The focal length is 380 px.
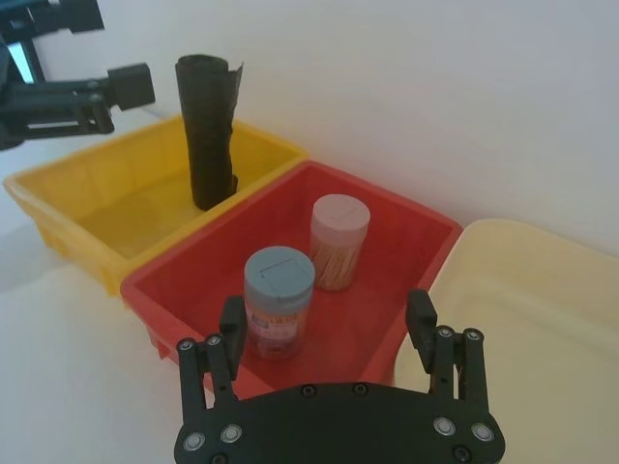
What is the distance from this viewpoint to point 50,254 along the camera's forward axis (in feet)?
1.187

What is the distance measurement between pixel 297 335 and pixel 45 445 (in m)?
0.182

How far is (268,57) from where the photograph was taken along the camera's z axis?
436 mm

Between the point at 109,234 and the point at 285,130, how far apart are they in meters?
0.234

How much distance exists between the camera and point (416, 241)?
14.75 inches

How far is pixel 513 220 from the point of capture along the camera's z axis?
1.144 feet

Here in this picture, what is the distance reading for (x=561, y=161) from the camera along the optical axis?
0.319 metres

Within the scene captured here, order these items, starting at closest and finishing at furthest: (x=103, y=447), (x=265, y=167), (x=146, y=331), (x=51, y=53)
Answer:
1. (x=103, y=447)
2. (x=146, y=331)
3. (x=265, y=167)
4. (x=51, y=53)

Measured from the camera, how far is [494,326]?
0.350m

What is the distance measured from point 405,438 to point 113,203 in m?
0.426

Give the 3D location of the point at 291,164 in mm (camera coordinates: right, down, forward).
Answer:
(-21, -71, 401)

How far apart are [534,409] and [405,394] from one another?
10.04 inches

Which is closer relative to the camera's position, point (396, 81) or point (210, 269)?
point (210, 269)

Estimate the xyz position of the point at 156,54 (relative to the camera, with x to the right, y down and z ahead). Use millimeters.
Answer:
(-218, -250, 531)

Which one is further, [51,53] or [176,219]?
[51,53]

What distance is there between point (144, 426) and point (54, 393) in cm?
7.3

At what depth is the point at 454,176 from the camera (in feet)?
1.252

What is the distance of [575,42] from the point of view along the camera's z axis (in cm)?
27.4

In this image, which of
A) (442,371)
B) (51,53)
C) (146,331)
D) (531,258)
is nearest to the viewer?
(442,371)

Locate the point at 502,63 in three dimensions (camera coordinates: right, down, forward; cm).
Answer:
(15.6, -13.8, 30.7)

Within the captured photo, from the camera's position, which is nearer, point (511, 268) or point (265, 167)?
point (511, 268)

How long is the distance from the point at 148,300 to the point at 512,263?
0.324 meters

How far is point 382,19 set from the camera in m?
0.344
